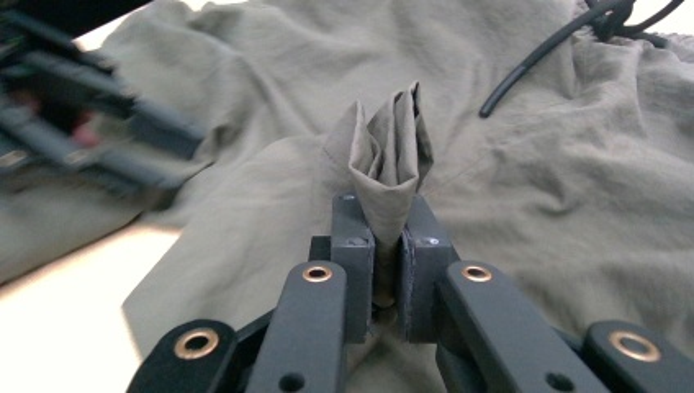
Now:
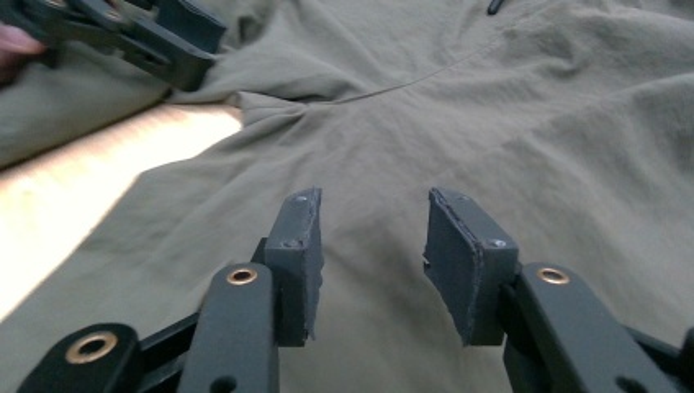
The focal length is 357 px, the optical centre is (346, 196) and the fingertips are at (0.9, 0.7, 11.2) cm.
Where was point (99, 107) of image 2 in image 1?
[72, 232]
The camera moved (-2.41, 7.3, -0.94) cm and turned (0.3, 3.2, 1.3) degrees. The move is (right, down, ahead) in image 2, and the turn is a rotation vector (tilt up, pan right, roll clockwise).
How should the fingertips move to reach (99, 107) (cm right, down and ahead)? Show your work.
In image 1: (72, 232)
Lens distortion: small
Corrected for the turn = (72, 232) rotated by (-0.3, -3.2, -1.3) degrees = (40, 242)
Parallax in y = 242 - 107 = 135 px
Pixels from centre = 242 - 196 = 46 px
Depth = (focal length * move down - pixels from centre * move ahead) / parallax = (357 * 7.3 - 46 * (-0.94)) / 135 = (2606.1 - (-43.24)) / 135 = 2649.34 / 135 = 19.6 cm
Right of the camera = (x - centre x) * depth / focal length = (99 - 346) * 19.6 / 357 = -13.6 cm
Down from the camera = (y - centre y) * depth / focal length = (107 - 196) * 19.6 / 357 = -4.9 cm
Offset = (right, down, depth) - fingertips = (-13.6, -4.9, 19.6) - (0.9, 0.7, 11.2) = (-14.5, -5.6, 8.4) cm
Between the fingers? no
